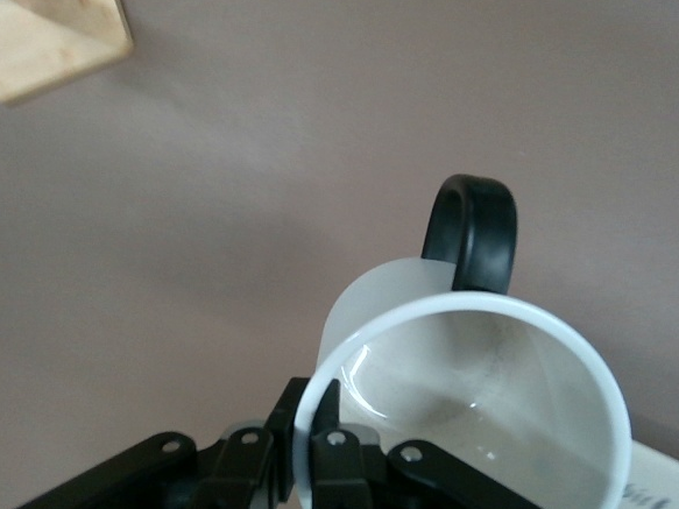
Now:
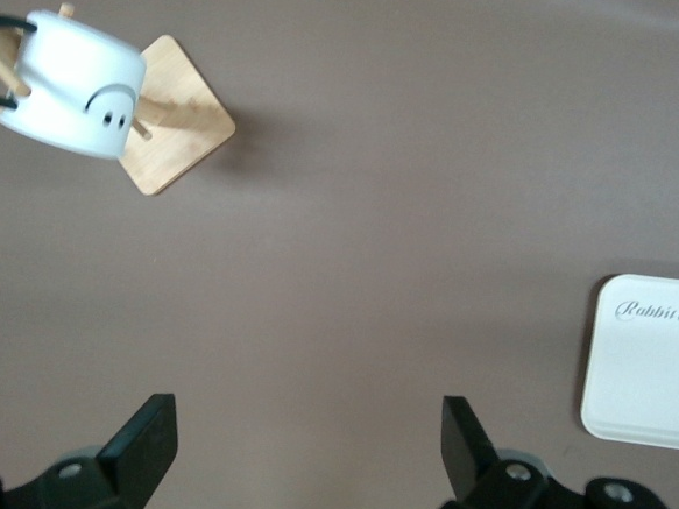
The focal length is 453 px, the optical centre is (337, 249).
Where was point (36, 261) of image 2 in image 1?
out of view
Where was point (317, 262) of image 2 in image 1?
[183, 262]
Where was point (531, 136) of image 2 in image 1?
[527, 184]
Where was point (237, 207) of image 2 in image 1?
[102, 154]
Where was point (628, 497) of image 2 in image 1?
on the gripper
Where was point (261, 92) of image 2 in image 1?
[179, 8]
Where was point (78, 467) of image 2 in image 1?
on the gripper
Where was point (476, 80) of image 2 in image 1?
[475, 80]
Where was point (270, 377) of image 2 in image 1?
[81, 393]
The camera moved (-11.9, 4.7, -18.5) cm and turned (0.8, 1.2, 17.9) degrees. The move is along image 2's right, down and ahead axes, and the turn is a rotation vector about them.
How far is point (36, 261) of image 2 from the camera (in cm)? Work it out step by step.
Match in image 1: out of view, so can't triangulate
Depth by eye ≈ 65.2 cm
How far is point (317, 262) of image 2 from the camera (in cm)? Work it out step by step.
Match in image 1: (183, 262)
Lens distortion: small
Without the rotation = (183, 262) rotated by (-0.8, -1.2, -17.9) degrees = (185, 317)
Parallax in x = 185 - 317 = -132 px
Pixels from centre = 185 - 337 = -152 px
Depth = (focal length * move right - pixels from centre * move ahead) / parallax = (453 * (-11.9) - (-152) * (-18.5)) / (-132) = (-5390.7 - 2812) / (-132) = -8202.7 / (-132) = 62.1 cm
